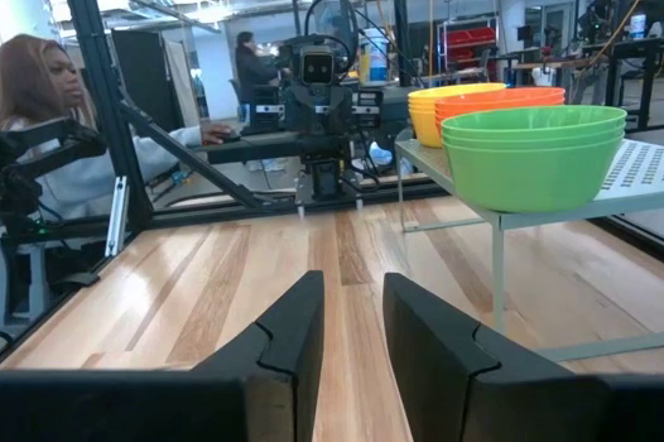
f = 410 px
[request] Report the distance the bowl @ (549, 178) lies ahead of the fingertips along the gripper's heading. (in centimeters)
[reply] About 15.6 centimeters, forward only.
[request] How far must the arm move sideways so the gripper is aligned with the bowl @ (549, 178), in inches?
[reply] For the bowl @ (549, 178): 5.4 inches right.
